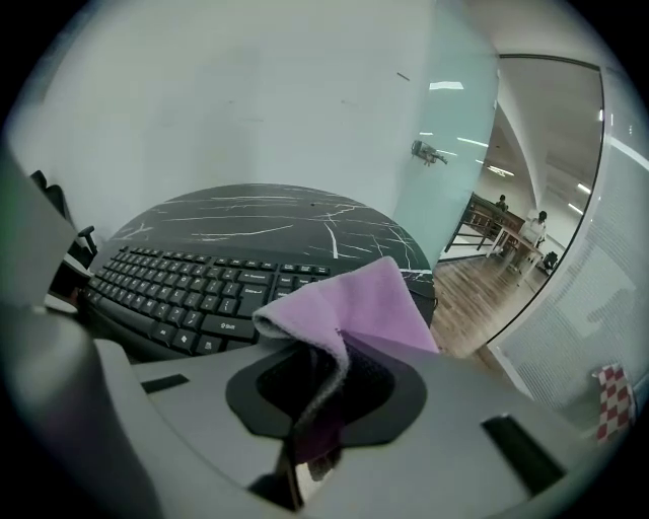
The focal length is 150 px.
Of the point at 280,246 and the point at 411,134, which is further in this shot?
the point at 411,134

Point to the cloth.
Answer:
(357, 301)

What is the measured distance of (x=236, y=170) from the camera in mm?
564

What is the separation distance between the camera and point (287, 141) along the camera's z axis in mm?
562

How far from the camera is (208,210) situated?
1.083 feet

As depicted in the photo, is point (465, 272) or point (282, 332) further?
point (465, 272)

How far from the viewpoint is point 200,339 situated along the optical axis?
0.091 m

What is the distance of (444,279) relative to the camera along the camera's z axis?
1.522 metres

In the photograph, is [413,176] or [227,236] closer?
[227,236]

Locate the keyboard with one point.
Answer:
(184, 295)

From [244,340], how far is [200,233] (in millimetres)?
253

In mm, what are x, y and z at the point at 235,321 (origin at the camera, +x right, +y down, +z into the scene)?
(-76, 53, 110)

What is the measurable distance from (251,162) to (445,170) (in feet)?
3.389

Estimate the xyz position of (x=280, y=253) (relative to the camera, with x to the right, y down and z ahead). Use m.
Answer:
(-0.063, -0.005, 0.196)

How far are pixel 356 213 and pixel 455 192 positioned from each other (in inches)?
37.89

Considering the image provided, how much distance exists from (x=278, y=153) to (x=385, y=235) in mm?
588

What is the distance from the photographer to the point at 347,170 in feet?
2.340

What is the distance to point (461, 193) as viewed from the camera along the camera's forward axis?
2.909ft

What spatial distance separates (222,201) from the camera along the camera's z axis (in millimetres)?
394
